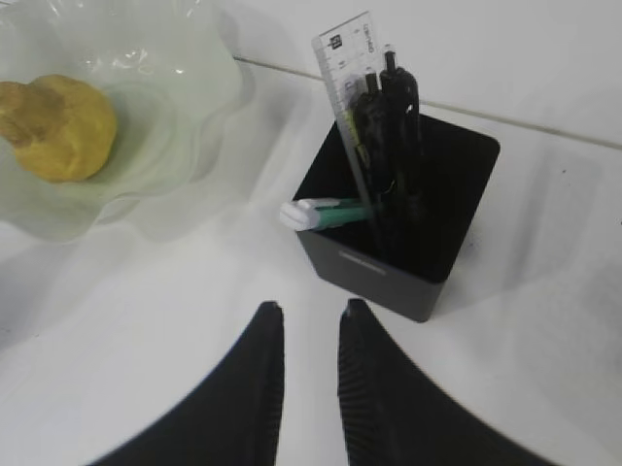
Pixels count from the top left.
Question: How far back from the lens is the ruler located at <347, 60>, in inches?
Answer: 7.9 inches from the camera.

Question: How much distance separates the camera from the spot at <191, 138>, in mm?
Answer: Looks like 356 millimetres.

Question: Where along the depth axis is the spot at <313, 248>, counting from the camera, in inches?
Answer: Close to 9.2 inches.

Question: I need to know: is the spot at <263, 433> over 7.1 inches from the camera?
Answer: no

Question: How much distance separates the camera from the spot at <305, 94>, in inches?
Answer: Roughly 14.1 inches from the viewpoint.

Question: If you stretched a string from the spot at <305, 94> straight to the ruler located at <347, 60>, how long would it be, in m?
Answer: My estimate is 0.160 metres.

